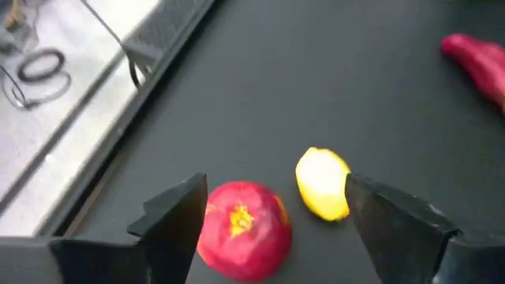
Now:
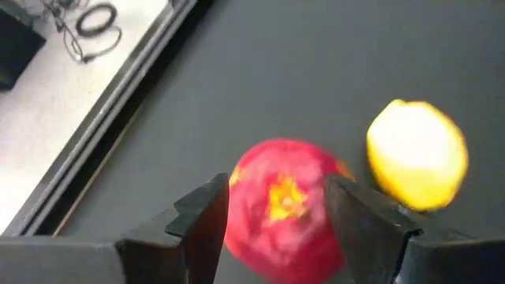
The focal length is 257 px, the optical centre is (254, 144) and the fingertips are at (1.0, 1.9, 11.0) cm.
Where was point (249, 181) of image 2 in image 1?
[216, 211]
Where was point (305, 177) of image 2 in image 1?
[252, 206]
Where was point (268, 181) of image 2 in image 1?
[229, 209]
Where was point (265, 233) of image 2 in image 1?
[229, 244]
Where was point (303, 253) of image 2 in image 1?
[253, 254]
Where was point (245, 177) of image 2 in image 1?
[213, 208]
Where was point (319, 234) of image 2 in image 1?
[264, 240]
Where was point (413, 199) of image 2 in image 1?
[325, 213]
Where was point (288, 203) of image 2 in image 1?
[242, 223]
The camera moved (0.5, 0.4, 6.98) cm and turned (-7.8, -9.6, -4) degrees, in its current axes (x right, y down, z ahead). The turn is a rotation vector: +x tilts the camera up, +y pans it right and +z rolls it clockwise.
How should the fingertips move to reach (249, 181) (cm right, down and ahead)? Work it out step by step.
Match in image 1: (216, 211)
Lens distortion: small
Corrected for the turn = (216, 211) rotated by (7.8, 9.6, 4) degrees = (257, 173)
Parallax in x = 257 - 249 = 8 px, too small to triangulate
Depth ~ 12.1 cm
Right of the camera = (x - centre x) * depth / focal length = (249 - 254) * 12.1 / 257 = -0.2 cm
Down from the camera = (y - centre y) * depth / focal length = (181 - 144) * 12.1 / 257 = 1.7 cm
Offset = (right, down, depth) - fingertips = (-0.2, 1.7, 12.1) - (1.0, 1.9, 11.0) = (-1.2, -0.2, 1.1) cm
If I closed now, would that point be between the fingertips? maybe
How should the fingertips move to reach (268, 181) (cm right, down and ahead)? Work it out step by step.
Match in image 1: (229, 209)
Lens distortion: small
Corrected for the turn = (229, 209) rotated by (7.8, 9.6, 4) degrees = (269, 172)
Parallax in y = 172 - 181 = -9 px, too small to triangulate
Depth ~ 11.9 cm
Right of the camera = (x - centre x) * depth / focal length = (268 - 254) * 11.9 / 257 = 0.6 cm
Down from the camera = (y - centre y) * depth / focal length = (181 - 144) * 11.9 / 257 = 1.7 cm
Offset = (right, down, depth) - fingertips = (0.6, 1.7, 11.9) - (1.0, 1.9, 11.0) = (-0.4, -0.2, 0.9) cm
If I closed now, would that point be between the fingertips? maybe
